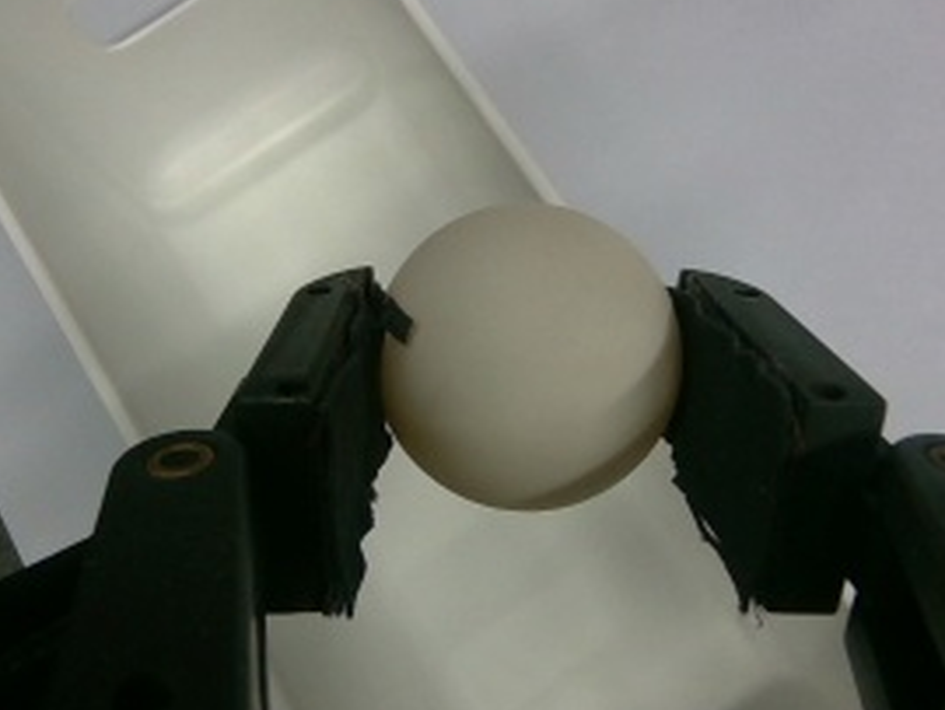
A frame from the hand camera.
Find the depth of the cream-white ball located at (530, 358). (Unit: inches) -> 3.7in, roughly.
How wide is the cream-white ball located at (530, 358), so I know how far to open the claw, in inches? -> Maybe 1.5in.
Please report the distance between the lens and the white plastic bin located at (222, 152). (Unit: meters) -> The depth is 0.254m.
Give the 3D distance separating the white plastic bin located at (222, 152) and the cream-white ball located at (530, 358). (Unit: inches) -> ~7.5in
